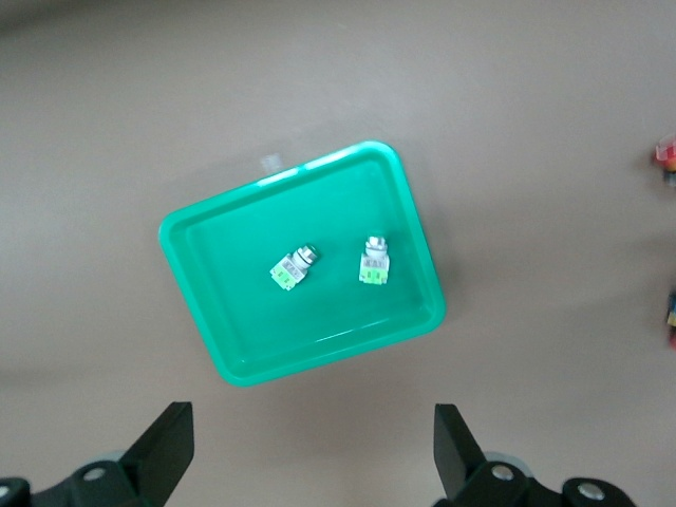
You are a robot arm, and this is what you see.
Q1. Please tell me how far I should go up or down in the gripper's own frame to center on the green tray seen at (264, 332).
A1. 8.3 cm down

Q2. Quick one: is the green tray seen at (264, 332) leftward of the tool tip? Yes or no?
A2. yes

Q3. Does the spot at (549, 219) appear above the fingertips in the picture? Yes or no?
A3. yes

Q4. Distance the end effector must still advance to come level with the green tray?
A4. 42.4 cm

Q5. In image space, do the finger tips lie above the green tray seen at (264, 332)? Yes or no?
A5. no

